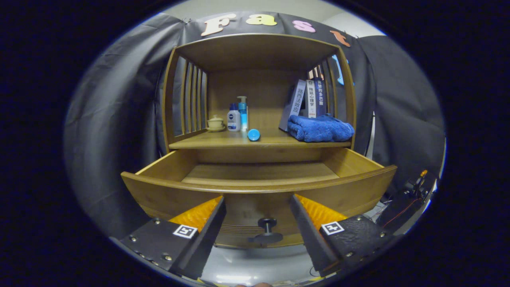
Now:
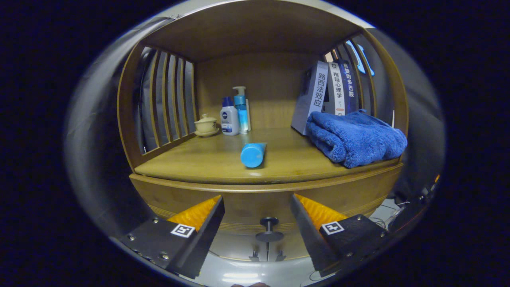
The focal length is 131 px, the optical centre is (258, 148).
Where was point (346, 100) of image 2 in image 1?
[316, 107]
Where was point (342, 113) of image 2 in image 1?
[313, 116]
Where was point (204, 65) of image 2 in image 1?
[215, 76]
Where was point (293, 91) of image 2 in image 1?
[281, 101]
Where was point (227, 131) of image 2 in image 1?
[232, 128]
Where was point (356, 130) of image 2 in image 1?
[311, 122]
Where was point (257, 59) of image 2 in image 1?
[257, 75]
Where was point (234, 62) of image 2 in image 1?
[239, 76]
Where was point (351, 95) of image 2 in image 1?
[321, 103]
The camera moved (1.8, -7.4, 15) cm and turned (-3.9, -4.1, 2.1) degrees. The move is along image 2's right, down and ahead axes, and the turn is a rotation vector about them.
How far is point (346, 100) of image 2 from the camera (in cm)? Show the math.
In image 1: (316, 107)
Lens distortion: too large to triangulate
Depth ≈ 26.6 cm
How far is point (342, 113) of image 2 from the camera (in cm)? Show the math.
In image 1: (313, 116)
Lens distortion: too large to triangulate
Depth ≈ 28.5 cm
